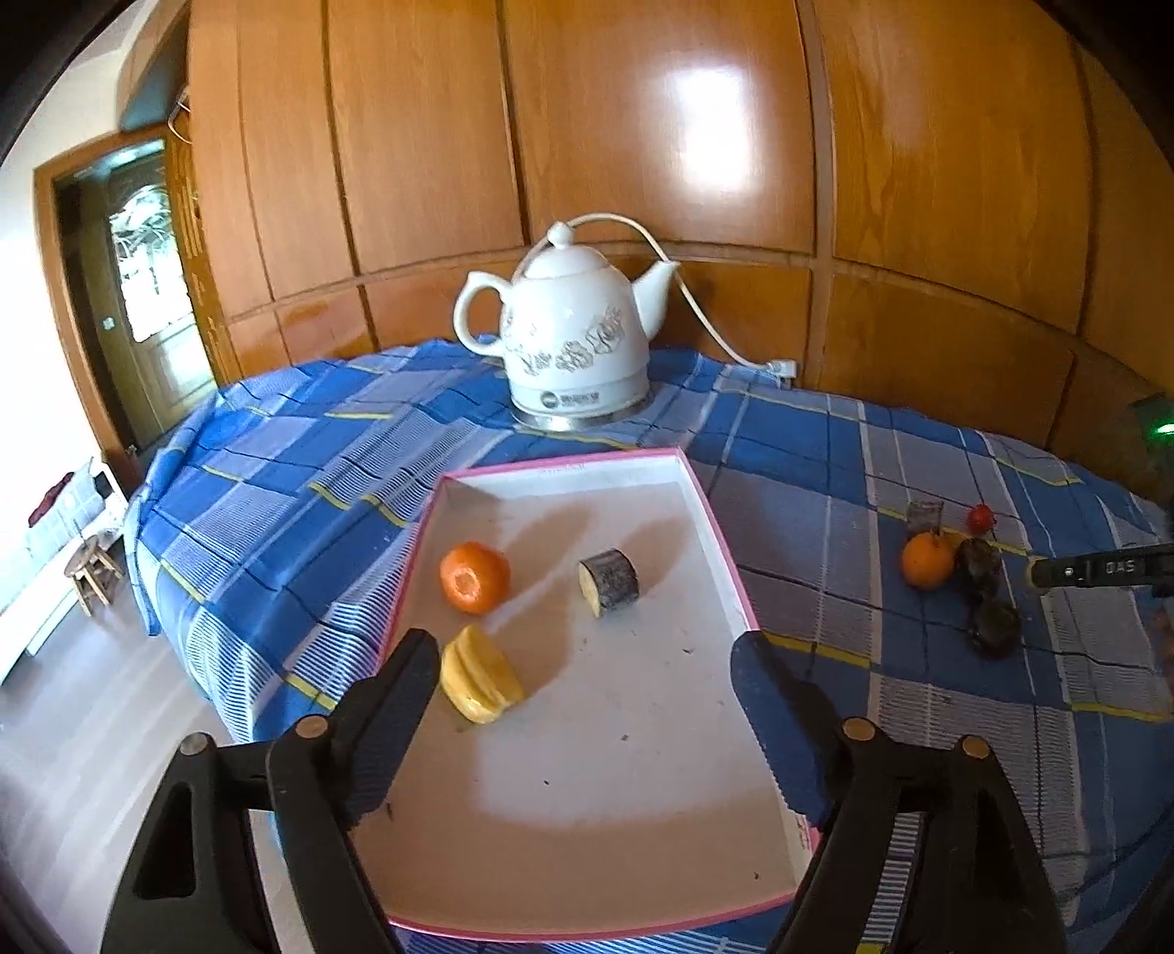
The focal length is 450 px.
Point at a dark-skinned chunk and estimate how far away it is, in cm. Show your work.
Location: (610, 582)
Edges: (596, 554), (620, 606)
Apparent size = √((620 − 596)² + (606 − 554)²) = 57 px
Real size ≈ 3.1 cm
Distance = focal length × real size ÷ apparent size = 450 × 3.1 ÷ 57 = 24.5 cm
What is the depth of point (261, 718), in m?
0.204
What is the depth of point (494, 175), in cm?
49.1
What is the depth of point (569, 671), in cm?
22.7
